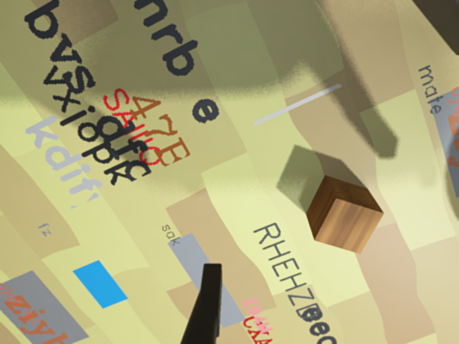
gripper advance to level with the block located at (343, 215) - 2.1 centimeters
gripper advance to level with the spot at (373, 85) - 4.1 centimeters
gripper advance to level with the spot at (314, 265) - 4.2 centimeters
gripper advance to level with the spot at (20, 121) - 3.8 centimeters
tool-frame up/down offset to the spot at (373, 85) - Up by 5.8 centimeters
alignment offset from the gripper axis to the spot at (20, 121) - Left by 12.9 centimeters, up by 4.3 centimeters
the block located at (343, 215) vertical offset from gripper line, end-effector frame - Up by 1.1 centimeters
